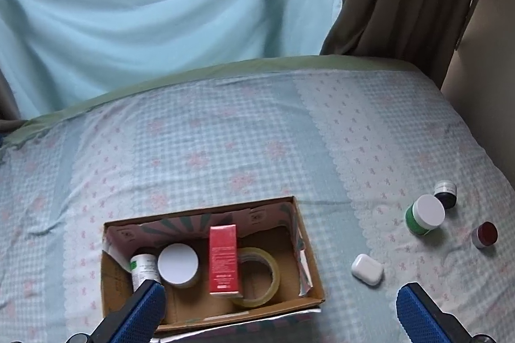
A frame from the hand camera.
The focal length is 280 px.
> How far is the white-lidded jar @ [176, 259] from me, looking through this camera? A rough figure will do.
I'd estimate 41 centimetres.
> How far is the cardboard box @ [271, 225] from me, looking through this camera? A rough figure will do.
I'd estimate 47 centimetres.
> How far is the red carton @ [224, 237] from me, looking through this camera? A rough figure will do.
I'd estimate 39 centimetres.
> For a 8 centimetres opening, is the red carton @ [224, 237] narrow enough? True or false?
True.
